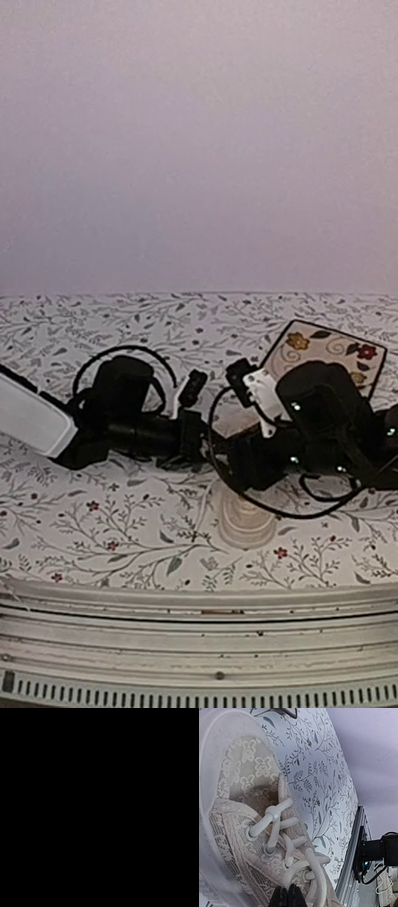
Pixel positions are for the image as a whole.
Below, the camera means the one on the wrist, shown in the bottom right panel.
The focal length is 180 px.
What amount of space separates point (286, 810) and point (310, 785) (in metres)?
0.176

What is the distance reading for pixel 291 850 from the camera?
0.365ft

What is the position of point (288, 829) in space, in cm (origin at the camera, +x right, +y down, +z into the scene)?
(-0.6, 1.5, 12.3)

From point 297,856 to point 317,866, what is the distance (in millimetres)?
15

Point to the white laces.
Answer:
(271, 817)

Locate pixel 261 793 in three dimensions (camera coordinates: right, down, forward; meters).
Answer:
(-0.028, -0.010, 0.136)

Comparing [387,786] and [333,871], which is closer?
[333,871]

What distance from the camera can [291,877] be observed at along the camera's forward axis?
10.5 centimetres

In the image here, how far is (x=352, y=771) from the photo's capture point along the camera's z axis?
0.627 metres

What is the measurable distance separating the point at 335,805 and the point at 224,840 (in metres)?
0.328

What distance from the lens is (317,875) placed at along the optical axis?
11.3cm

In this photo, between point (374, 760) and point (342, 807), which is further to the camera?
point (374, 760)

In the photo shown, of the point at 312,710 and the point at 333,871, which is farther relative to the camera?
the point at 312,710

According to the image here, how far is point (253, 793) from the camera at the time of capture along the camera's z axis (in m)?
0.129

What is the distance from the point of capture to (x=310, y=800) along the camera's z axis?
286 mm

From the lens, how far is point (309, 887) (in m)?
0.111

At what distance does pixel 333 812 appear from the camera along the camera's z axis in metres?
0.370

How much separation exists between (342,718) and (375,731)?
11.7 centimetres
